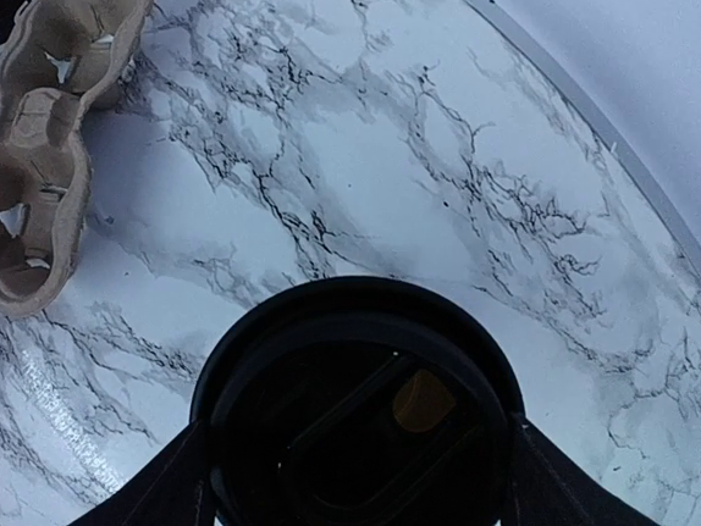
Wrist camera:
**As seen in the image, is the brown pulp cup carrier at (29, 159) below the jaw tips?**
No.

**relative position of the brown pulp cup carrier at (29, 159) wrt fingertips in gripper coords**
Left 185 millimeters / up 41 millimeters / forward 128 millimeters.

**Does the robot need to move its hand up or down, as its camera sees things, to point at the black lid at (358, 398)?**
Up.

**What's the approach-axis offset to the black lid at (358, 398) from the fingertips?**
About 6 millimeters.

